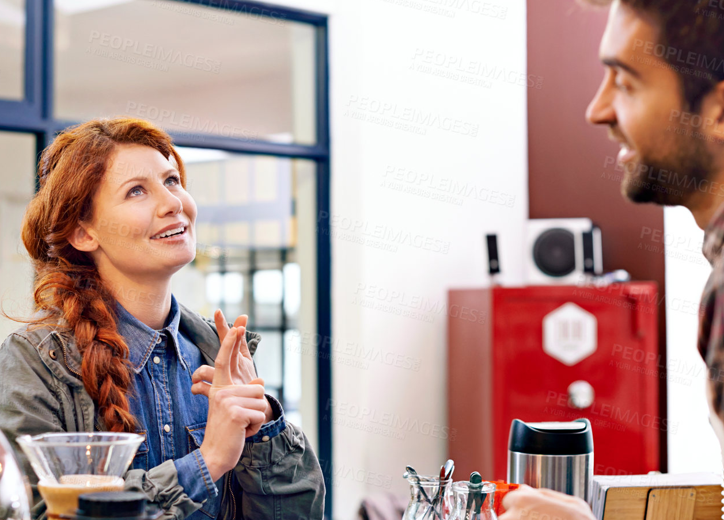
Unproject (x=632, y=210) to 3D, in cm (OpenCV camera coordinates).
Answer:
(150, -27, 513)

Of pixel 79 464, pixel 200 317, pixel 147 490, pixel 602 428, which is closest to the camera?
pixel 79 464

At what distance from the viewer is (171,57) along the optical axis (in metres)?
4.80

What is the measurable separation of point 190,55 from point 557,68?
211cm

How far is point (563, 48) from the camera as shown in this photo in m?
5.35

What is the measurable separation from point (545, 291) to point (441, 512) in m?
3.02

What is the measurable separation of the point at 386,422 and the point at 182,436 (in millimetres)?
3058

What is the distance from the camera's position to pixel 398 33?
505 cm

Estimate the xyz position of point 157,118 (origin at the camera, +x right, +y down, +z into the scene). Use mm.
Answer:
(-1034, -715, 4672)

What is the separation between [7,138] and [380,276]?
3.59m

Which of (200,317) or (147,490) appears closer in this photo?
(147,490)

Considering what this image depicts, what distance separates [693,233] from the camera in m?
4.91

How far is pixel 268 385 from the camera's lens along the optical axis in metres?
5.17

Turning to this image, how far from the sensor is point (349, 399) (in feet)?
16.1

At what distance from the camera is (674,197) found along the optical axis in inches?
44.2

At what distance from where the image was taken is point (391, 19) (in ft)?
16.5

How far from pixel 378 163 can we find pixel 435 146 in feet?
1.26

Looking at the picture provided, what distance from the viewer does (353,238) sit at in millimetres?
4933

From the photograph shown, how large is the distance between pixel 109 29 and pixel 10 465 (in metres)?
3.63

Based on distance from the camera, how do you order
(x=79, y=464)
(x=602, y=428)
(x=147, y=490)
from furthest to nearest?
(x=602, y=428) → (x=147, y=490) → (x=79, y=464)

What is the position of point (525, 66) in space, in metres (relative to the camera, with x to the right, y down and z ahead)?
(0.97, -1.15, 5.47)

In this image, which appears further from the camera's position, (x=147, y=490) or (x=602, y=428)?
(x=602, y=428)
